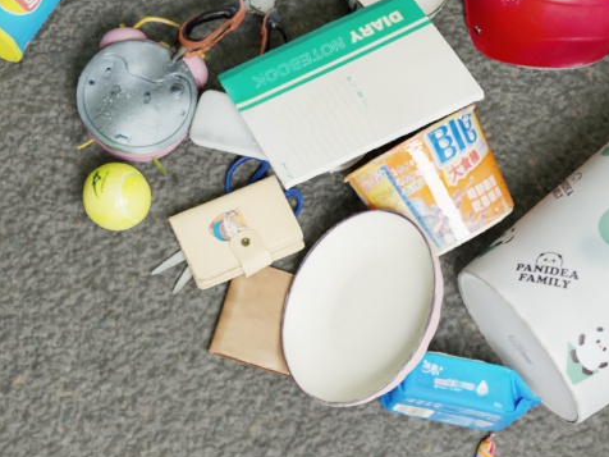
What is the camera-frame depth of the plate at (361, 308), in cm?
110.4
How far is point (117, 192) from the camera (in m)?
1.11
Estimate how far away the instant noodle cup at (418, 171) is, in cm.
116.1
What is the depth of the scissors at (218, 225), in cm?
118.1
